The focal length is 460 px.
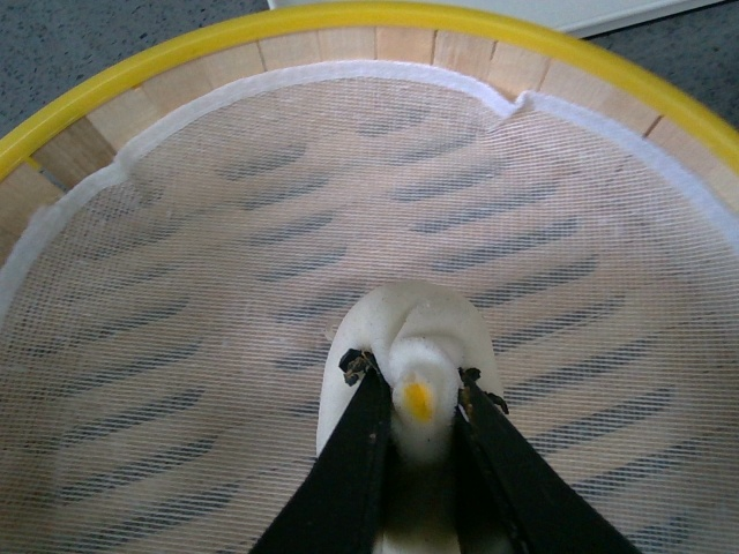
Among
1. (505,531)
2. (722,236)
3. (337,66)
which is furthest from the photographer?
(337,66)

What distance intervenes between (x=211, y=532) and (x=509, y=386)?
82mm

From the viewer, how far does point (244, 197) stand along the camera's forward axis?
0.144 meters

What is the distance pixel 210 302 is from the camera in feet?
0.433

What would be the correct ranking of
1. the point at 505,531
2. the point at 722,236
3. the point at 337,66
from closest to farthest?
the point at 505,531, the point at 722,236, the point at 337,66

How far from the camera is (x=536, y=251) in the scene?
13.5cm

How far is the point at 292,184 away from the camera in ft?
0.476

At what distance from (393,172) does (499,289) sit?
0.161 feet

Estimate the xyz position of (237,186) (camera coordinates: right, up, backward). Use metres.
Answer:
(-0.041, 0.031, -0.144)

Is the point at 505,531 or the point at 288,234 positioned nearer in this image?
the point at 505,531

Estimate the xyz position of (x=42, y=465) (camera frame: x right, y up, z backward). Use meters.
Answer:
(-0.081, -0.045, -0.113)

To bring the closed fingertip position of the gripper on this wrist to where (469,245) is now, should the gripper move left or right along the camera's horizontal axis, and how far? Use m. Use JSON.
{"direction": "right", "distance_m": 0.021}

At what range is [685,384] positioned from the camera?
0.382 feet

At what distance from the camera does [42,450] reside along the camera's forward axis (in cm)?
11.4

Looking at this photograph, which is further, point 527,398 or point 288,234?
point 288,234

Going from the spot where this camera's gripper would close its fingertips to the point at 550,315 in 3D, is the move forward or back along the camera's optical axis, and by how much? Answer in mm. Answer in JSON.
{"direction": "forward", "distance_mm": 26}

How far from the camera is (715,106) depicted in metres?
0.186

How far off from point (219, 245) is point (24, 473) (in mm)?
75

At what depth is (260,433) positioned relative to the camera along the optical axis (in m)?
0.118

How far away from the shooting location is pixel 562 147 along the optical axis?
134 mm

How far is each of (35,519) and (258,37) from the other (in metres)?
0.135

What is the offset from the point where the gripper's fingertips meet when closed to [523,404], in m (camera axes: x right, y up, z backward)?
(0.031, -0.010, -0.017)

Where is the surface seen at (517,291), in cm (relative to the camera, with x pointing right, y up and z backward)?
(4.2, -0.2, -13.1)

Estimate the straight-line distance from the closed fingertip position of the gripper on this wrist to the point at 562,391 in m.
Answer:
0.046

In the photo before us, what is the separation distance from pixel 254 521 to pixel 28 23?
26.2cm
